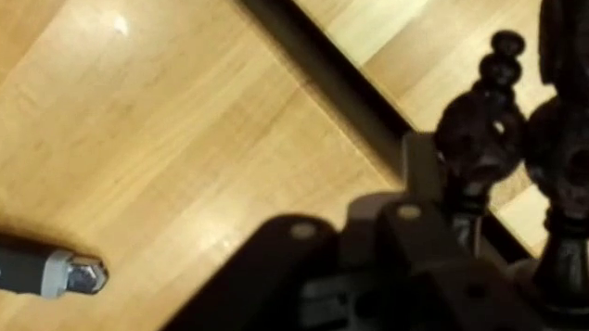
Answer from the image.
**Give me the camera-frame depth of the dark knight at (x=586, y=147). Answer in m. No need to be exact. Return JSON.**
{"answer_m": 0.13}

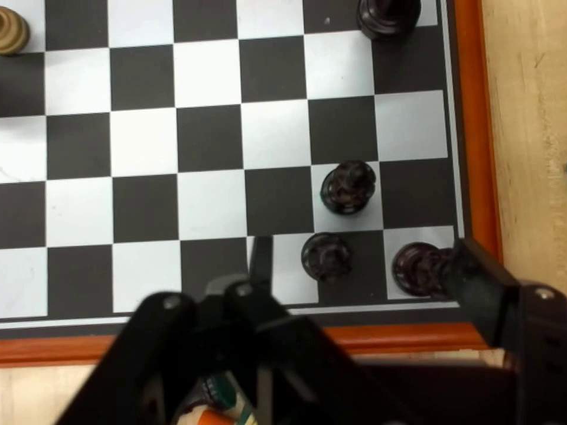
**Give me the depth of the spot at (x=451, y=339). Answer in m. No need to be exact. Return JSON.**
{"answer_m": 0.25}

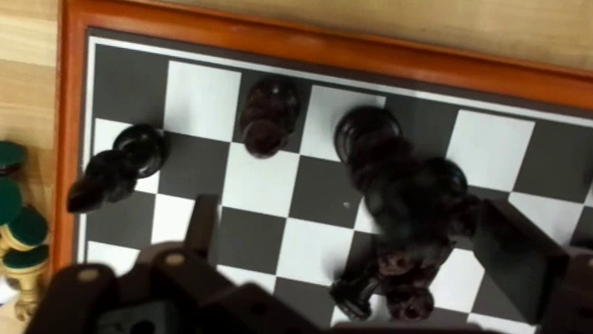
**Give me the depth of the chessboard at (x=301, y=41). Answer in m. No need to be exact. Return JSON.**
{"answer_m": 0.25}

